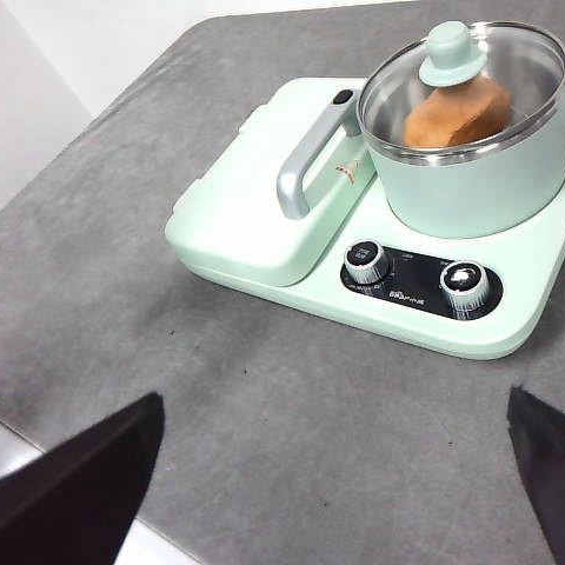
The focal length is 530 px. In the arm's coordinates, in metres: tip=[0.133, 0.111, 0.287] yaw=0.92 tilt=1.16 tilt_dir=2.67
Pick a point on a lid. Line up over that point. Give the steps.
Lid: pixel (467, 87)
Going straight down, the gripper lands: below the picture
Error right in the picture ≈ 0.061 m
Error up in the picture ≈ 0.314 m
Picture right, in the arm's axes = (cos(yaw), sin(yaw)) = (cos(0.92), sin(0.92)) = (0.606, 0.796)
Picture up, in the arm's axes = (-sin(yaw), cos(yaw)) = (-0.796, 0.606)
Move = error right × picture right + error up × picture up = 0.061 × (0.606, 0.796) + 0.314 × (-0.796, 0.606) = (-0.213, 0.239) m
New position = tip + move = (0.133, 0.111) + (-0.213, 0.239) = (-0.080, 0.350) m
Length of the move = √((-0.213)² + 0.239²) = 0.320 m
Lined up to begin with (within 0.02 m)? 0.320 ≥ 0.02, so no
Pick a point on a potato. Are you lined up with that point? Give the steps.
Potato: pixel (459, 114)
Going straight down, the gripper lands: below the picture
Error right in the picture ≈ 0.051 m
Error up in the picture ≈ 0.300 m
Picture right, in the arm's axes = (cos(yaw), sin(yaw)) = (cos(0.92), sin(0.92)) = (0.606, 0.796)
Picture up, in the arm's axes = (-sin(yaw), cos(yaw)) = (-0.796, 0.606)
Move = error right × picture right + error up × picture up = 0.051 × (0.606, 0.796) + 0.300 × (-0.796, 0.606) = (-0.208, 0.222) m
New position = tip + move = (0.133, 0.111) + (-0.208, 0.222) = (-0.075, 0.333) m
Length of the move = √((-0.208)² + 0.222²) = 0.304 m
Lined up (within 0.02 m)? 0.304 ≥ 0.02, so no
